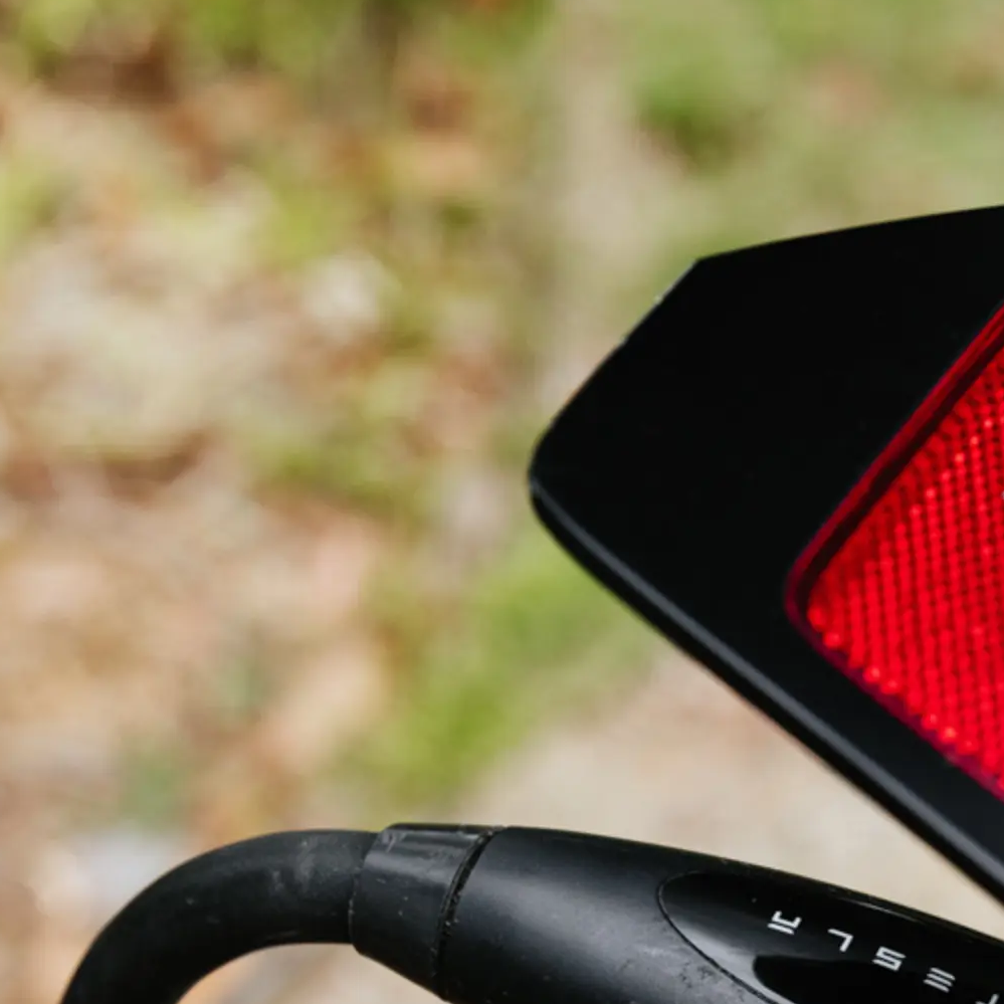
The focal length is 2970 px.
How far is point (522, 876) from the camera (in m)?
0.57
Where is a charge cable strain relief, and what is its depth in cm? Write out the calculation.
Position in the image: (412, 894)
Opposite edges: (381, 964), (443, 825)
Span in pixels = √((443 - 381)² + (964 - 825)²) = 152 px
True span ≈ 2.9 cm
Depth = focal length · true span / span in pixels = 2970 · 2.9 / 152 = 56.7 cm
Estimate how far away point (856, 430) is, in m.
0.50
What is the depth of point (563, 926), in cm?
56.1
